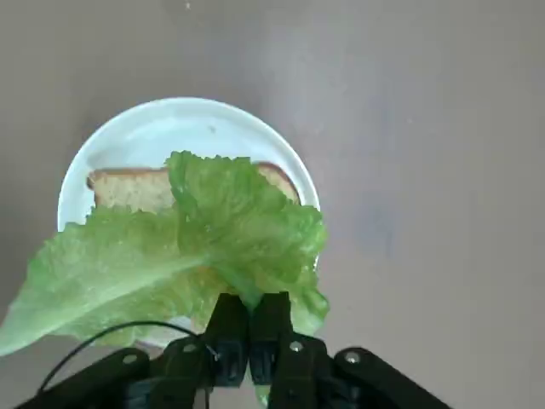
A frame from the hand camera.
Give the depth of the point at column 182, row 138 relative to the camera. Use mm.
Approximately 232 millimeters.
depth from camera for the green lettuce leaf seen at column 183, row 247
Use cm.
Approximately 15.2 centimeters.
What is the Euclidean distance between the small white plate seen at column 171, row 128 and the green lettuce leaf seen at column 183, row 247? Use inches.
Approximately 4.3 inches.
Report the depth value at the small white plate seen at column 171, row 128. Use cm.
Approximately 22.8 centimeters.
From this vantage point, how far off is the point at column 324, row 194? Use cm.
Approximately 25.2 centimeters.
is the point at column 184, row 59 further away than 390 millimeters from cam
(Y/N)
N.
